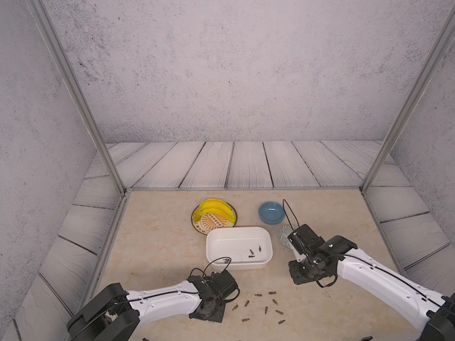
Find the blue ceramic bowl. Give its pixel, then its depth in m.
(271, 213), 1.113 m
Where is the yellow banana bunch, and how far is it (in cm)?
(211, 205), 109.3 cm
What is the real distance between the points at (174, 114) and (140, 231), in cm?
50.0
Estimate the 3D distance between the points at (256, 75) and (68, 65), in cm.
61.8
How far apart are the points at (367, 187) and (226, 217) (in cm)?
70.9
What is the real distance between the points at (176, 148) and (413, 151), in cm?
91.9
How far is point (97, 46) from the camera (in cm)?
80.8
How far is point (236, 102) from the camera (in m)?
0.955
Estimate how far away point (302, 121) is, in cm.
101.2
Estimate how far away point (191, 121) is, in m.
1.010
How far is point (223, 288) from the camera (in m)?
0.689
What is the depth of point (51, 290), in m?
0.780
